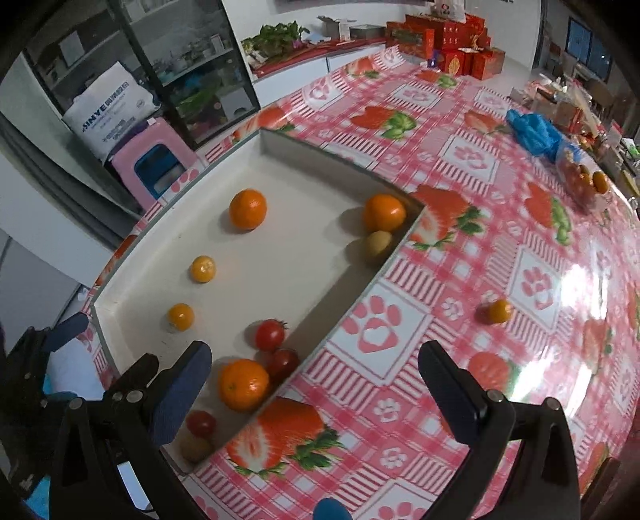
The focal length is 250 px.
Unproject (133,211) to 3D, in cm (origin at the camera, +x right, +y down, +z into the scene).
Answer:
(-82.4, -28.5, 88.1)

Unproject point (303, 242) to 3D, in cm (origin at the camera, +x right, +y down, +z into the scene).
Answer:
(-0.9, -2.8, 21.9)

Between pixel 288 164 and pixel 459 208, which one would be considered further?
pixel 288 164

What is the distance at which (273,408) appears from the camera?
16.9cm

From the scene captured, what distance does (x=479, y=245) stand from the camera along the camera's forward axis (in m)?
0.194

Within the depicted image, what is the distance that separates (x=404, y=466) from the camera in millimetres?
134

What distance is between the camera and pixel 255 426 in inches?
6.47

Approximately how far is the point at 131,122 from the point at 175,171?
55.5 centimetres

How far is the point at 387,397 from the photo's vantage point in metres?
0.160

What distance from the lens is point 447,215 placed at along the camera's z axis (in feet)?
0.695

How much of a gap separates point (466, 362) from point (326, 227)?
169mm

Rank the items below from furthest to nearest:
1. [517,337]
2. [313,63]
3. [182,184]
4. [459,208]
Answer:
1. [313,63]
2. [182,184]
3. [459,208]
4. [517,337]

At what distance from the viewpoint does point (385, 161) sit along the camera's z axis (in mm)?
252

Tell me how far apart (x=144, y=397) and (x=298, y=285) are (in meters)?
0.153

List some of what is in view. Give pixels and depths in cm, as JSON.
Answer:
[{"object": "dull yellow-green fruit", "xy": [195, 448], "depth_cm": 13.7}, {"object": "small red tomato", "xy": [201, 422], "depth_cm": 15.0}, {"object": "red-and-white checked strawberry-print tablecloth", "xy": [460, 223], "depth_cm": 20.6}, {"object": "big orange", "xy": [244, 385], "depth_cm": 14.5}, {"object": "dark red tomato", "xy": [283, 362], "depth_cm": 16.0}, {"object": "small brownish-green fruit", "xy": [378, 244], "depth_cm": 18.2}]

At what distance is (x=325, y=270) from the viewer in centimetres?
20.5

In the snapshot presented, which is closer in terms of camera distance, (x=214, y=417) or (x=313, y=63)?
(x=214, y=417)

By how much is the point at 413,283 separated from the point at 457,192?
0.123 meters
